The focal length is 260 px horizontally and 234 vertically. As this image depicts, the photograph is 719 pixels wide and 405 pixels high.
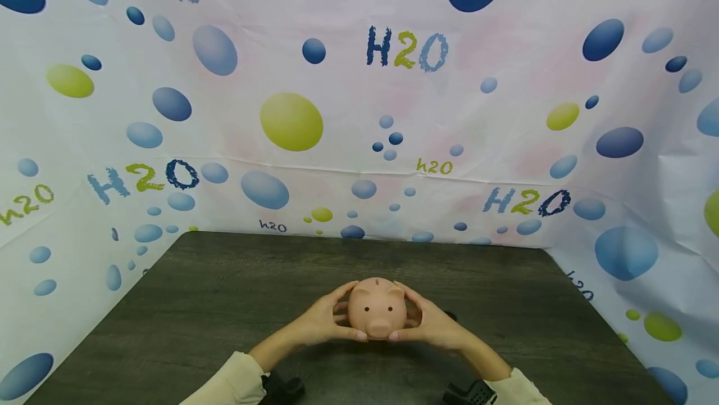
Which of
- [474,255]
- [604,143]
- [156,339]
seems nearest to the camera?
[156,339]

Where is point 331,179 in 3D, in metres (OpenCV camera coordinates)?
(-0.067, -0.058, 0.610)

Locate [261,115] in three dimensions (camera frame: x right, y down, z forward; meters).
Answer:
(-0.191, -0.187, 0.512)

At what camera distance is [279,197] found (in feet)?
2.152

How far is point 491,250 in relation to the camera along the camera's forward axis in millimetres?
732

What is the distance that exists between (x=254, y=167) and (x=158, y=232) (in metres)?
0.345

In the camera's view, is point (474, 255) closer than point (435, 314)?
No

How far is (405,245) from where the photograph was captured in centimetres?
72.4

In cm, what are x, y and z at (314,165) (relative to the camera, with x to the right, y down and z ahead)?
(-10.3, -8.9, 58.3)

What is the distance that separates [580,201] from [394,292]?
1.721ft

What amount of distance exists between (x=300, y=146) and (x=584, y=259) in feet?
2.395

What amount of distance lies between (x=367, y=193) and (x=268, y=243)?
1.009 feet

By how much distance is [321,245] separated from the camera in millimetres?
707

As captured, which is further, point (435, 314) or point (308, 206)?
point (308, 206)

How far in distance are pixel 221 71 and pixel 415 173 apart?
0.432m

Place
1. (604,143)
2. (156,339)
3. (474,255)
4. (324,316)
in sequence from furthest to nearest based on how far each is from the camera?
(474,255)
(604,143)
(156,339)
(324,316)

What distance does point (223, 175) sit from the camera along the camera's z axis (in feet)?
2.076

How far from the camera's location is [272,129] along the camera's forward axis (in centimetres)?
52.7

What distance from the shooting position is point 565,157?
1.818 feet

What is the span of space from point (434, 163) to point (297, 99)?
12.33 inches

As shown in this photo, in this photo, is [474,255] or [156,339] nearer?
[156,339]

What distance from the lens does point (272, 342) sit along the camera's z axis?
14.50 inches

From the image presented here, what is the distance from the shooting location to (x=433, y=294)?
582 millimetres
